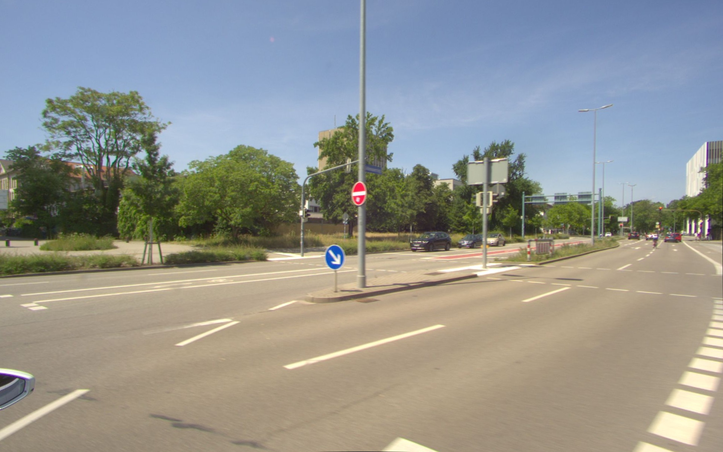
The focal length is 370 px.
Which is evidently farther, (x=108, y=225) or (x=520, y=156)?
(x=520, y=156)

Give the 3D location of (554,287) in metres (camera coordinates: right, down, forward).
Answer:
(5.52, 1.49, 10.60)

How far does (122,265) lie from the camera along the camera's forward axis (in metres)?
17.8

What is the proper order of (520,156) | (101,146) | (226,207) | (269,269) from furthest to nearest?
(520,156), (101,146), (226,207), (269,269)

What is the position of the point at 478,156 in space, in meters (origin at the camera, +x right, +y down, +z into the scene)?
(23.79, -14.92, 75.29)

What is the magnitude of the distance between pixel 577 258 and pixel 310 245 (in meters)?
20.9

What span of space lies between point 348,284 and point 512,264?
1048 cm

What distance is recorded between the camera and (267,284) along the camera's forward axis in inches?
464

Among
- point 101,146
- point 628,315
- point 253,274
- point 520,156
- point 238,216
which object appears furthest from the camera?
point 520,156

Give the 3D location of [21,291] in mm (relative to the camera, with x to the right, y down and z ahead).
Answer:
(-9803, 1611, 10632)

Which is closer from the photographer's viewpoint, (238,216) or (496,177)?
(496,177)

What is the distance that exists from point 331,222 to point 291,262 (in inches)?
936

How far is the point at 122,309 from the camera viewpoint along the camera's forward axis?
25.5 ft

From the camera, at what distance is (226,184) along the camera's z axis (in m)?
28.3

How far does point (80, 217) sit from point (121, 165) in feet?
25.9

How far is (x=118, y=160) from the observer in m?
41.8

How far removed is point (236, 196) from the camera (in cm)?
2792

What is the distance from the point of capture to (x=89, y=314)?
7225 mm

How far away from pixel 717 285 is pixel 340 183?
3635cm

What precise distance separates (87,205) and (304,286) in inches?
1706

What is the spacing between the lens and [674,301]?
27.6ft

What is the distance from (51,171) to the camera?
4648cm

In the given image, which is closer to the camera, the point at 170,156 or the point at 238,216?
the point at 170,156
